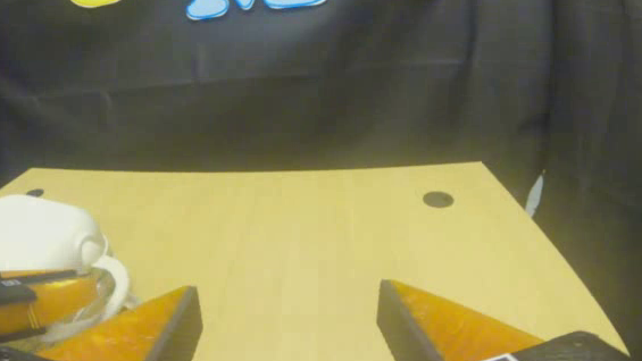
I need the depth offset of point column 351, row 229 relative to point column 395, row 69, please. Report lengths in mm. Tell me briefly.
I'd say -186 mm.

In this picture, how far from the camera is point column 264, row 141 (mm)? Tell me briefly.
Looks like 805 mm.

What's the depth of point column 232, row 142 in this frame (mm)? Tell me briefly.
It's roughly 810 mm from the lens.

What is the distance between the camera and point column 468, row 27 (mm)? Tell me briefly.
That's 675 mm.

